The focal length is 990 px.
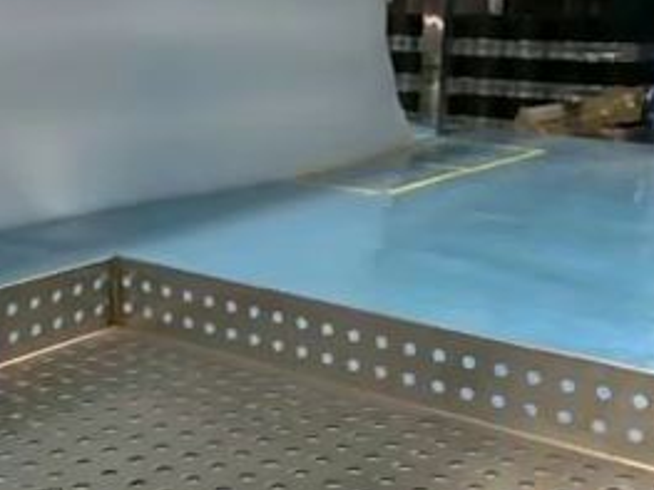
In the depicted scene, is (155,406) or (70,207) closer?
(155,406)

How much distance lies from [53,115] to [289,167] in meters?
0.307

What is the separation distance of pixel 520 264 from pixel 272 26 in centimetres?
39.9

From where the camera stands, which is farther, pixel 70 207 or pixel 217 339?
pixel 70 207

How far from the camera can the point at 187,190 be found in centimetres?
88.0

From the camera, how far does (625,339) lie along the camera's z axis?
20.70 inches

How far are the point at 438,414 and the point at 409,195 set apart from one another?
479 mm

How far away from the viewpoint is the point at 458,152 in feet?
3.801

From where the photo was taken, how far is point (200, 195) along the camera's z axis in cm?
86.3

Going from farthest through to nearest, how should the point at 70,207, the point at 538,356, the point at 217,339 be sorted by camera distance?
the point at 70,207 > the point at 217,339 > the point at 538,356

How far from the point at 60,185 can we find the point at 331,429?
0.421 metres

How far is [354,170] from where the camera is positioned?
1016 millimetres

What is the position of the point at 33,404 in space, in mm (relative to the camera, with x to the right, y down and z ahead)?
(-131, 71, 427)

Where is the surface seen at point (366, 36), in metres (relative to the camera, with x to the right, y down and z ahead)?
(0.041, -0.220, 1.083)

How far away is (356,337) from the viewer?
0.454m

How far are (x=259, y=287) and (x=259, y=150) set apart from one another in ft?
1.611

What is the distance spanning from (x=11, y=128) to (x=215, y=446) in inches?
15.84

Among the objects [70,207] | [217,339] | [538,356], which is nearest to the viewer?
[538,356]

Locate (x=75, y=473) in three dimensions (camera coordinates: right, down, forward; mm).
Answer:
(-96, 88, 364)

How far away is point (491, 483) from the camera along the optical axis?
369 mm

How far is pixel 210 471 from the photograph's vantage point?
14.62 inches

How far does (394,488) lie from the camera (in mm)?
362
